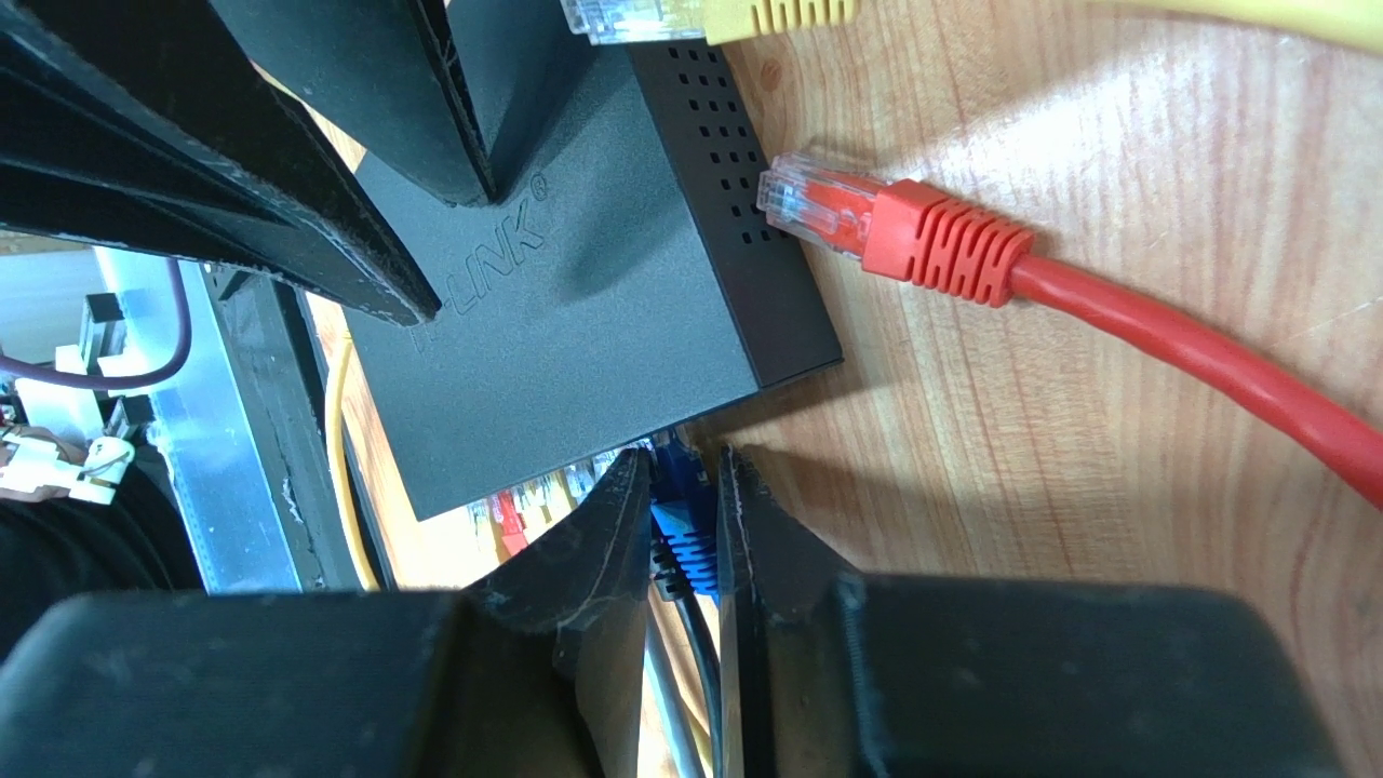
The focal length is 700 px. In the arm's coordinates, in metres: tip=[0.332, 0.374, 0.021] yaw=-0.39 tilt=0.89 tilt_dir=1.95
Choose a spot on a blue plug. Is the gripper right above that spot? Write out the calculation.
Blue plug: pixel (688, 544)
Spot straight below the gripper: (679, 466)
Offset right in the picture ≈ 0.008 m
Offset up in the picture ≈ -0.013 m
Picture right, in the arm's axes = (cos(yaw), sin(yaw)) = (cos(-0.39), sin(-0.39)) = (0.925, -0.380)
Picture up, in the arm's axes = (-sin(yaw), cos(yaw)) = (0.380, 0.925)
Move = offset right · picture right + offset up · picture up = 0.008 · (0.925, -0.380) + (-0.013) · (0.380, 0.925) = (0.002, -0.015) m
Goal = tip + move = (0.332, 0.374) + (0.002, -0.015) = (0.334, 0.359) m
Distance to move = √(0.002² + (-0.015)²) = 0.015 m
Lined up (within 0.02 m)? 0.015 < 0.02, so yes
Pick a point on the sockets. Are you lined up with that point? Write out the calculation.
Sockets: pixel (509, 513)
Spot straight below the gripper: (679, 466)
Offset right in the picture ≈ -0.060 m
Offset up in the picture ≈ -0.029 m
Picture right, in the arm's axes = (cos(yaw), sin(yaw)) = (cos(-0.39), sin(-0.39)) = (0.925, -0.380)
Picture up, in the arm's axes = (-sin(yaw), cos(yaw)) = (0.380, 0.925)
Move = offset right · picture right + offset up · picture up = -0.060 · (0.925, -0.380) + (-0.029) · (0.380, 0.925) = (-0.067, -0.004) m
Goal = tip + move = (0.332, 0.374) + (-0.067, -0.004) = (0.265, 0.370) m
Distance to move = √((-0.067)² + (-0.004)²) = 0.067 m
Lined up (within 0.02 m)? 0.067 ≥ 0.02, so no
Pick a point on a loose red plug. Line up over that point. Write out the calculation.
Loose red plug: pixel (828, 211)
Spot straight below the gripper: (679, 466)
Offset right in the picture ≈ 0.034 m
Offset up in the picture ≈ 0.054 m
Picture right, in the arm's axes = (cos(yaw), sin(yaw)) = (cos(-0.39), sin(-0.39)) = (0.925, -0.380)
Picture up, in the arm's axes = (-sin(yaw), cos(yaw)) = (0.380, 0.925)
Move = offset right · picture right + offset up · picture up = 0.034 · (0.925, -0.380) + 0.054 · (0.380, 0.925) = (0.052, 0.037) m
Goal = tip + move = (0.332, 0.374) + (0.052, 0.037) = (0.384, 0.411) m
Distance to move = √(0.052² + 0.037²) = 0.064 m
Already lined up (within 0.02 m)? 0.064 ≥ 0.02, so no
